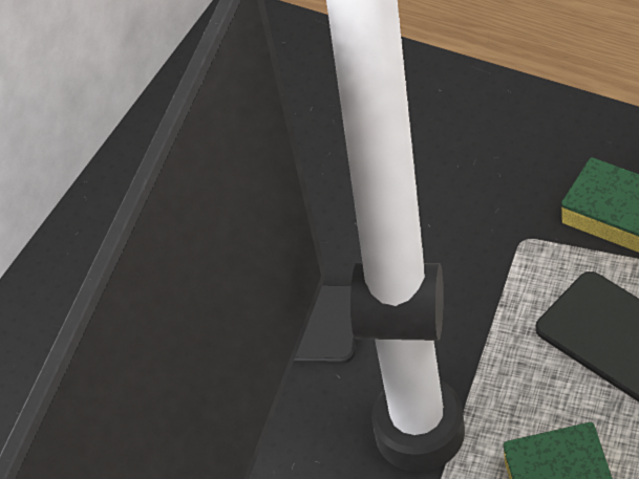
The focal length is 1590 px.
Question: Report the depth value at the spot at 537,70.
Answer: approx. 2.644 metres

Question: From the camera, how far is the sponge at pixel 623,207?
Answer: approx. 1.298 metres

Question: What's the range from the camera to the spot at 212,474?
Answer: approx. 1.003 metres

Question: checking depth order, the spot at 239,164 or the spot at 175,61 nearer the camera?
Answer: the spot at 239,164

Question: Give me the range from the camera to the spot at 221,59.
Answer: approx. 0.898 metres

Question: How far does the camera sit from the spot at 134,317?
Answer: approx. 0.842 metres

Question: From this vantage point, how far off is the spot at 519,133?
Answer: approx. 1.396 metres

